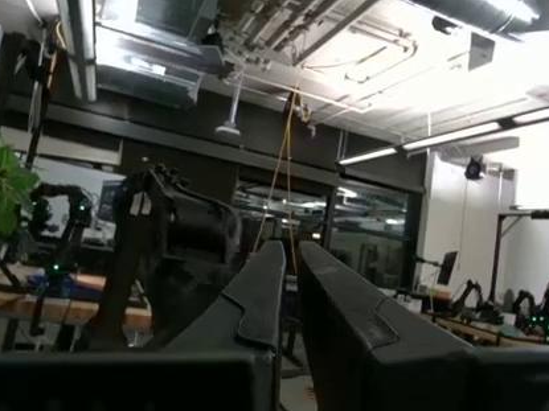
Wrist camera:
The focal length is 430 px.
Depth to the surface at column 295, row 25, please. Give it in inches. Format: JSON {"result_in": 141.2}
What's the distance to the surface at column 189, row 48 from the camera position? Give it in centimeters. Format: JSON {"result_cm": 389.6}
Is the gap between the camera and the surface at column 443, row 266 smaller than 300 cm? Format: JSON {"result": false}
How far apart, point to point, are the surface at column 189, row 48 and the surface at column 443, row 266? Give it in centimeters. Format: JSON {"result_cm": 375.4}
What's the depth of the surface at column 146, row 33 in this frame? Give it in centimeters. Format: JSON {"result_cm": 377.0}
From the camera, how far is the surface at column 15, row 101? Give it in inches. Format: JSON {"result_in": 165.1}
